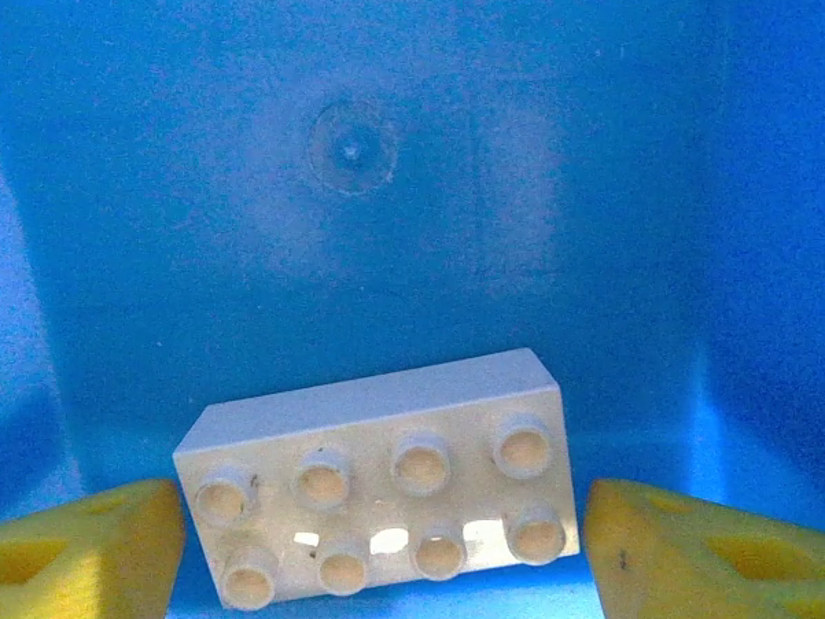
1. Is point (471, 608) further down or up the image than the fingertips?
down
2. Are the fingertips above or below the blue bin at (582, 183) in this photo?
below
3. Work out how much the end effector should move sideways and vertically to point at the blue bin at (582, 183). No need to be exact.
right: 3 cm; up: 5 cm
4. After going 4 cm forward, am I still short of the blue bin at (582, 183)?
no
